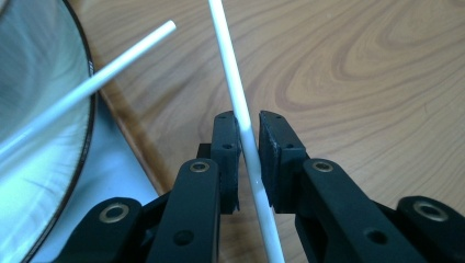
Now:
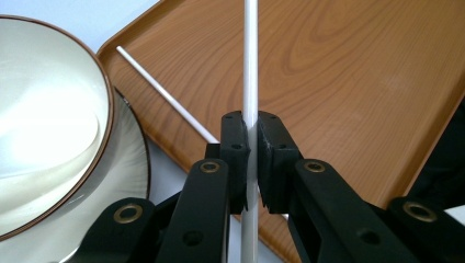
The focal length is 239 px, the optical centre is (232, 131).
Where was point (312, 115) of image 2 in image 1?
[360, 145]
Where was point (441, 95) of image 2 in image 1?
out of view
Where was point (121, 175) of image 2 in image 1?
[42, 157]
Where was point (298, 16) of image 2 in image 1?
[368, 9]
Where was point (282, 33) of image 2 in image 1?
[343, 22]
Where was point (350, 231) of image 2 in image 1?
on the gripper
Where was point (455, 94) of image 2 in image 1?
out of view
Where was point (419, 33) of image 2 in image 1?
out of view
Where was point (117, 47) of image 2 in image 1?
out of view
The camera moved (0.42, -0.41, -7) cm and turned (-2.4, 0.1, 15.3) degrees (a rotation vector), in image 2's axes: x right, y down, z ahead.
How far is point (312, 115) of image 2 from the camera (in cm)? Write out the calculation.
Match in image 1: (360, 145)
Lens distortion: small
Corrected for the turn = (360, 145) rotated by (2.4, -0.1, -15.3) degrees = (357, 101)
Parallax in x = 357 - 312 = 45 px
Pixels from centre = 357 - 232 = 125 px
Depth = (focal length * move right - pixels from centre * move ahead) / parallax = (239 * 0.42 - 125 * (-7)) / 45 = (100.38 - (-875)) / 45 = 975.38 / 45 = 21.7 cm
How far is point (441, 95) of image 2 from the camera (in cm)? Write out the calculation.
Match in image 1: out of view, so can't triangulate
Estimated depth: about 23.9 cm
